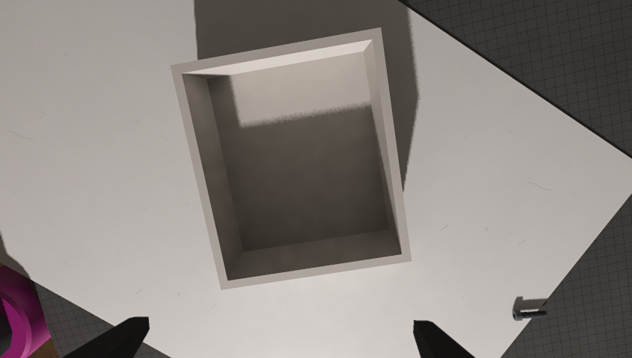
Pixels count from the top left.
How far does pixel [317, 336] lie from the point of view of this shot, in centimeters? Number only. 38.1
Estimate the camera's range to the bolt seen at [528, 315]. (Unit: centimeters) Number only. 36.6
What's the camera depth reading for the bin seen at [296, 159], in centimeters? Number only. 34.7
Estimate depth: pixel [136, 2]. (Unit: centimeters) Number only. 32.8
What's the camera depth reading for pixel [516, 236], in centimeters? Number only. 35.9
What is the depth value of pixel [453, 195], in centimeters? Number only. 35.3
what depth is pixel [63, 174] at
(Unit: centimeters) Number only. 35.6
